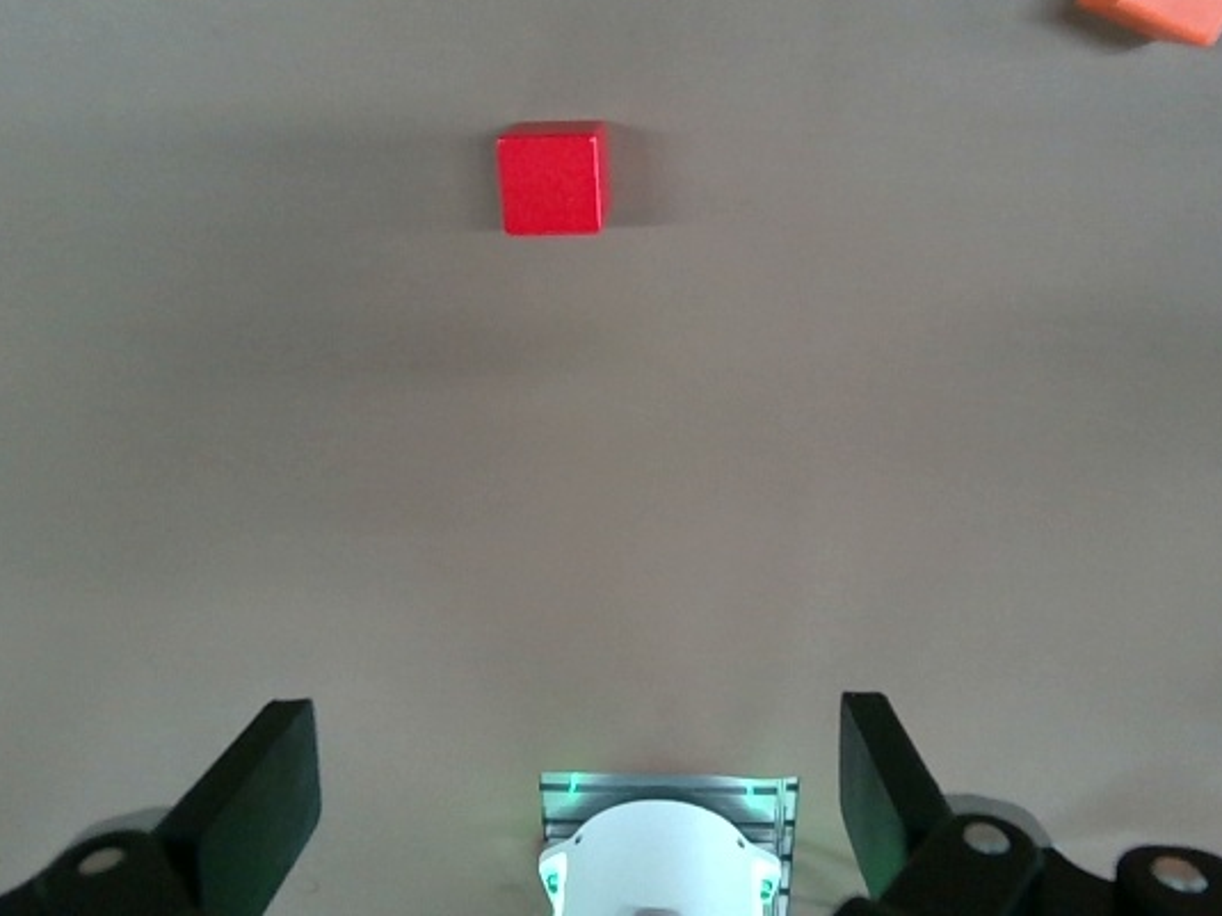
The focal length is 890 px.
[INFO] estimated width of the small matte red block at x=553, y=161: 0.052 m
